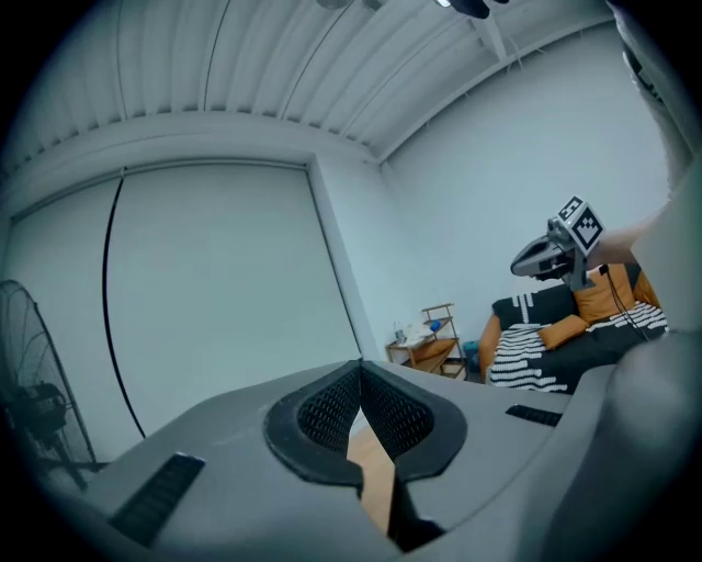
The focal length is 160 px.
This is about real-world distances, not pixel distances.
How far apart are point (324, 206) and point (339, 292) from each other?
31.00 inches

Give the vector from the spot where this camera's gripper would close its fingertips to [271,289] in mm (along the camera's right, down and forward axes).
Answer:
(-587, 7, 977)

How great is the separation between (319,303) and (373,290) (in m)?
0.446

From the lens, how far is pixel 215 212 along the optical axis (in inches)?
37.27

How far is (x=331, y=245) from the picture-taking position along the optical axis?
1428mm

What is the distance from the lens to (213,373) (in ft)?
2.412

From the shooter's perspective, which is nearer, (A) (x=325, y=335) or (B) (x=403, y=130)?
(A) (x=325, y=335)

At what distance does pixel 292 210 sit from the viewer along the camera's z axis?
52.51 inches

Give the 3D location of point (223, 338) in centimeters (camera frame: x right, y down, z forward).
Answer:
(-80.2, 35.6, 82.9)

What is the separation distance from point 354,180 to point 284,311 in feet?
4.799

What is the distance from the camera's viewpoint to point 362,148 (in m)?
1.741

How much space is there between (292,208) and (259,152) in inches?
25.16

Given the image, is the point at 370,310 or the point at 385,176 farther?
the point at 385,176

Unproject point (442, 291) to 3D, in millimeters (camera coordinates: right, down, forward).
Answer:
(999, 123, 1746)

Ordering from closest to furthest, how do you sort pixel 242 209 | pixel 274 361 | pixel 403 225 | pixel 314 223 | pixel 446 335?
pixel 274 361
pixel 242 209
pixel 314 223
pixel 446 335
pixel 403 225

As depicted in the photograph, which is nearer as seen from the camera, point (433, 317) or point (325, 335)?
point (325, 335)

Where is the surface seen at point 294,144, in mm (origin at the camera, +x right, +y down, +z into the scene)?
(-563, -1284, 1251)

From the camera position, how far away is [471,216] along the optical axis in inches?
54.41

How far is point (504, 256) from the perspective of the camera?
4.013 ft

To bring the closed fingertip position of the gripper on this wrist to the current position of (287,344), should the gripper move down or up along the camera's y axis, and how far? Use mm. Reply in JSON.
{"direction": "down", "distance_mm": 386}

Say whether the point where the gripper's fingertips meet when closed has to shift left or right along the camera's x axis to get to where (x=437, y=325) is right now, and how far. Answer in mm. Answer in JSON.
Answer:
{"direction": "right", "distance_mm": 663}

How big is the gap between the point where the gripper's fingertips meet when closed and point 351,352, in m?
1.336

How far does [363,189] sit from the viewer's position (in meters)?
1.651

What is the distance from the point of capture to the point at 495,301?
1338 mm

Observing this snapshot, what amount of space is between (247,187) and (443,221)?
1912mm

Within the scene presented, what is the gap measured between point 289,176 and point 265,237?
2.416 feet

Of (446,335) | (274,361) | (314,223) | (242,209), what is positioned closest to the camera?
(274,361)
